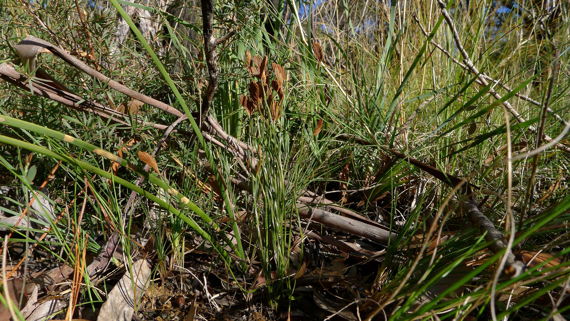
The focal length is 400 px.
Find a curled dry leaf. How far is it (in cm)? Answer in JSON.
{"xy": [539, 259], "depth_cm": 49.8}
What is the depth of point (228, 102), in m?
0.69
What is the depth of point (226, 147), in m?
0.60
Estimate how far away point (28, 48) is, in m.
0.46
